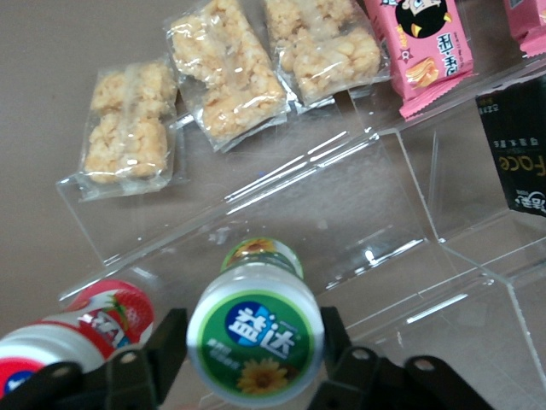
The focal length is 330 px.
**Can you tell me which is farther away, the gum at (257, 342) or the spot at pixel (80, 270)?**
The spot at pixel (80, 270).

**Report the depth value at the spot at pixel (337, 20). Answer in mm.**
Approx. 241 mm.

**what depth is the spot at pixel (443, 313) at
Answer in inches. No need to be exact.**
Approx. 12 in.

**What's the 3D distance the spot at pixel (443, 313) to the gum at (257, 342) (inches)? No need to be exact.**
Approx. 9 in.

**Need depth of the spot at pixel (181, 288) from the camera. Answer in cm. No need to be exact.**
Approx. 29 cm.

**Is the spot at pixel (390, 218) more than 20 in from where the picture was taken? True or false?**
False.

